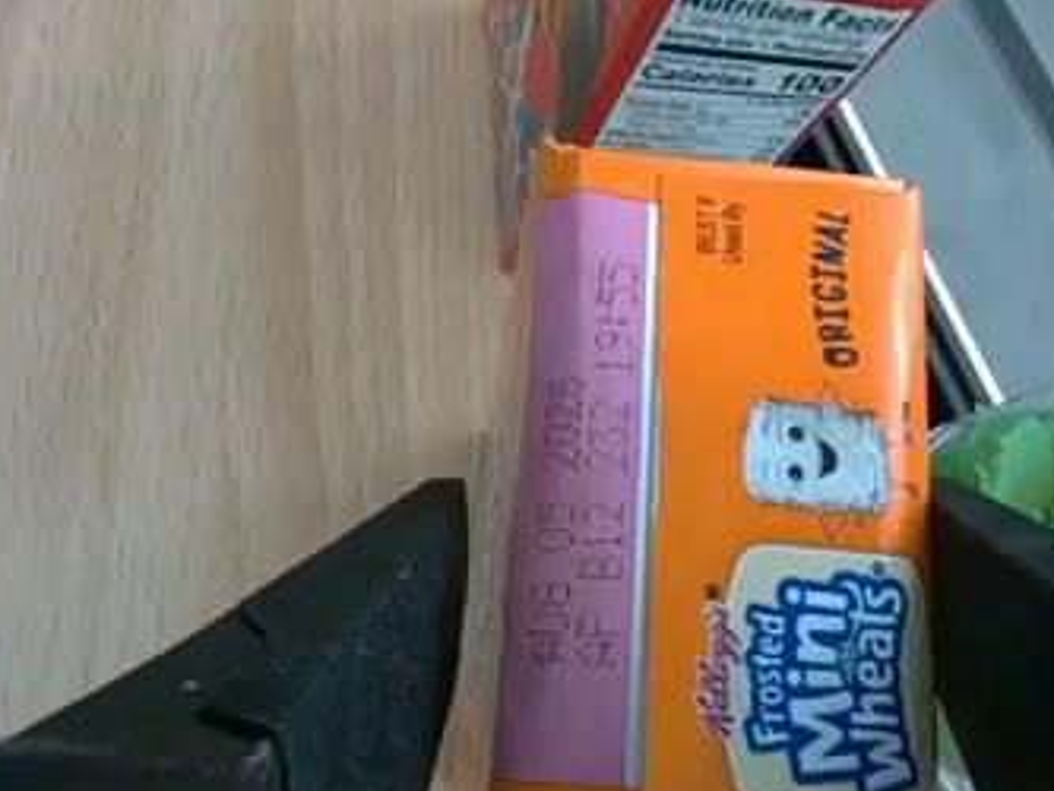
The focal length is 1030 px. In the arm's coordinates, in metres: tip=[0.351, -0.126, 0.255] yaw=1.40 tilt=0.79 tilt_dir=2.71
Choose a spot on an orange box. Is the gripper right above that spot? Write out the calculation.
Orange box: at (713, 555)
Going straight down, the gripper lands at: (710, 533)
Offset right in the picture ≈ -0.004 m
Offset up in the picture ≈ -0.005 m
Picture right, in the arm's axes = (cos(yaw), sin(yaw)) = (cos(1.40), sin(1.40)) = (0.170, 0.985)
Picture up, in the arm's axes = (-sin(yaw), cos(yaw)) = (-0.985, 0.170)
Move = offset right × picture right + offset up × picture up = -0.004 × (0.170, 0.985) + (-0.005) × (-0.985, 0.170) = (0.004, -0.005) m
New position = tip + move = (0.351, -0.126) + (0.004, -0.005) = (0.355, -0.131) m
Distance to move = √(0.004² + (-0.005)²) = 0.006 m
Lined up (within 0.02 m)? 0.006 < 0.02, so yes
